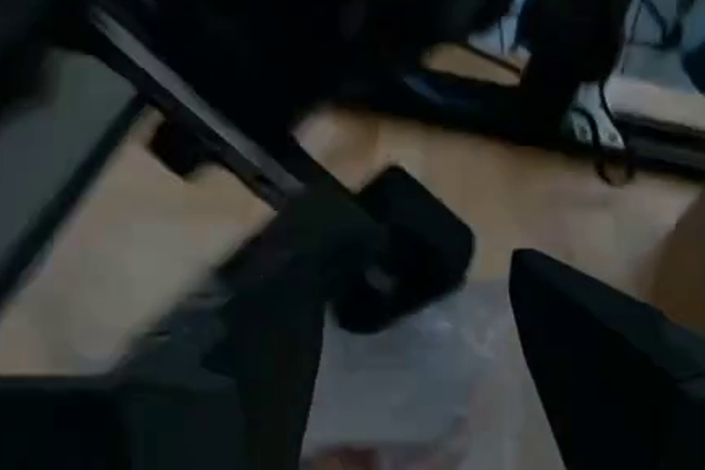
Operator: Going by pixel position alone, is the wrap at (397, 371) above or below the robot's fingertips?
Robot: below
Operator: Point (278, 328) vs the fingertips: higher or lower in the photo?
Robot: lower
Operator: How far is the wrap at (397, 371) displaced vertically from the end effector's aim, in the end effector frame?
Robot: down by 0.169 m
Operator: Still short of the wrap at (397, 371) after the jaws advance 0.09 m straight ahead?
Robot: yes
